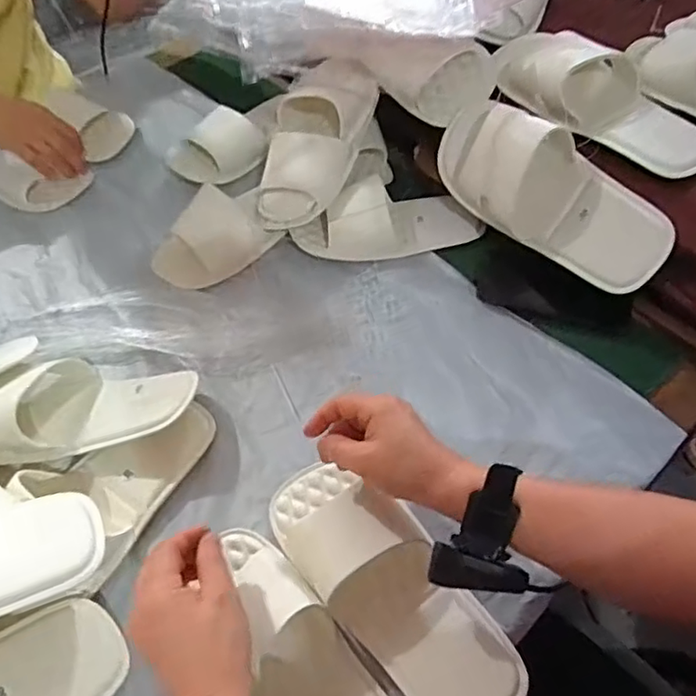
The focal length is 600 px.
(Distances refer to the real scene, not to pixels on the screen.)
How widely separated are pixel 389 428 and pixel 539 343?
0.252 m

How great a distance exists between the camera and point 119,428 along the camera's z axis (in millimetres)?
594

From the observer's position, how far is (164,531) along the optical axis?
1.806ft

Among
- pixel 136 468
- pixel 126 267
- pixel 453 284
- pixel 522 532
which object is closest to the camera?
pixel 522 532

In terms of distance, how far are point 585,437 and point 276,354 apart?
0.325 meters

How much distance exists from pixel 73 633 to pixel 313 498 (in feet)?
0.708

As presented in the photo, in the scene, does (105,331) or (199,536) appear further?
(105,331)

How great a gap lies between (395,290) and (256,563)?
32.5 cm

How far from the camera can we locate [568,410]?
1.908ft

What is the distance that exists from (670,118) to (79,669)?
748mm

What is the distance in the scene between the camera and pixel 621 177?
1.935 feet

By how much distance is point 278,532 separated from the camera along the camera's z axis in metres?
0.535

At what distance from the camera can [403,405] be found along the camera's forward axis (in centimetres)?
45.7

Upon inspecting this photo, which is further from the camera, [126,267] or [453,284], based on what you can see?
[126,267]

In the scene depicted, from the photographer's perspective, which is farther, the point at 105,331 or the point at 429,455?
the point at 105,331

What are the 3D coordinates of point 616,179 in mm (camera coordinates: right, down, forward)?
(268, -168, 590)

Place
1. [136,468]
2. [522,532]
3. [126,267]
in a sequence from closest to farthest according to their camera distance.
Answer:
1. [522,532]
2. [136,468]
3. [126,267]

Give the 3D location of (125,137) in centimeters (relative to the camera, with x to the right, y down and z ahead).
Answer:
(-30.4, -28.9, 86.2)

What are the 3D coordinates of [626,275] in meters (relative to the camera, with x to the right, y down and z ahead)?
(0.274, -0.071, 0.578)

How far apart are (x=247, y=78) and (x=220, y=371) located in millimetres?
356

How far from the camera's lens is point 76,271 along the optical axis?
2.460 feet

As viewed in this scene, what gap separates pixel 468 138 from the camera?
0.656 meters

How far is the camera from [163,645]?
1.293 feet
